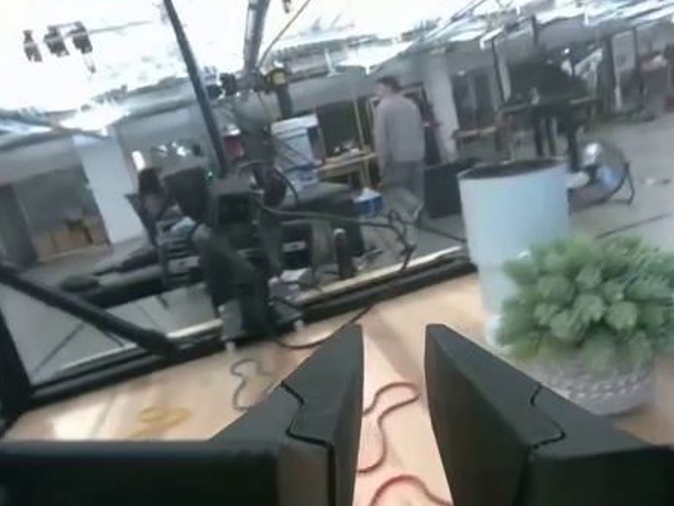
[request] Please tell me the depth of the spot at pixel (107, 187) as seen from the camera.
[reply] around 2.763 meters
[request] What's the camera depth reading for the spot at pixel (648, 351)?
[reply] around 0.337 meters
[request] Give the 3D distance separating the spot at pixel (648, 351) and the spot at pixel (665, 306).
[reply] around 0.036 meters
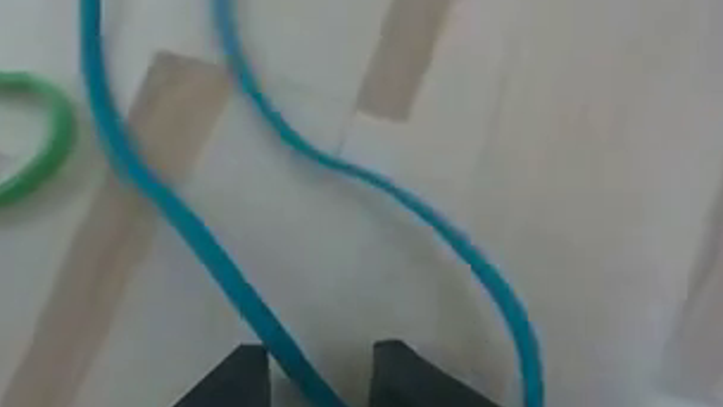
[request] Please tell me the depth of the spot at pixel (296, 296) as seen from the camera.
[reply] around 0.094 meters
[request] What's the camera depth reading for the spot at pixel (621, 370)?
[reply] around 0.089 meters
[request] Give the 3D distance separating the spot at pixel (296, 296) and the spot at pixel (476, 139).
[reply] around 0.029 meters
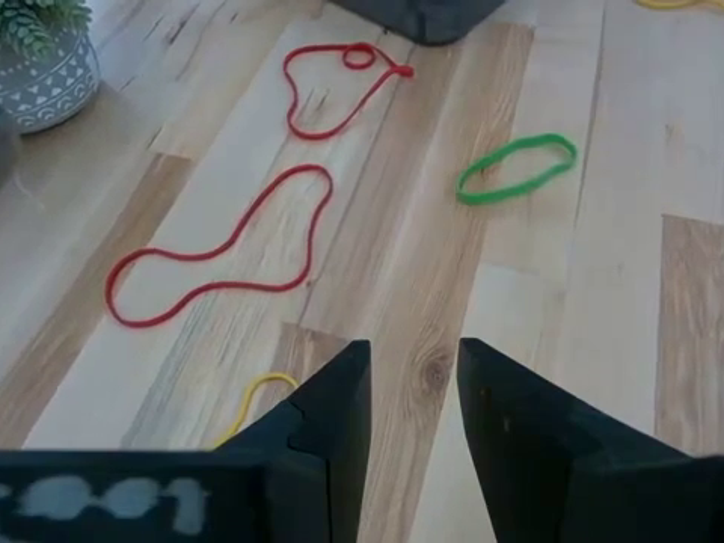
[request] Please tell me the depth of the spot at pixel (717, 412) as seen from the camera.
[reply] around 0.201 meters
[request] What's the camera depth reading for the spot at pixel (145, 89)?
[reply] around 0.337 meters
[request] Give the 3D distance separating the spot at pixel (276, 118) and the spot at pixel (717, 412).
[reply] around 0.281 meters
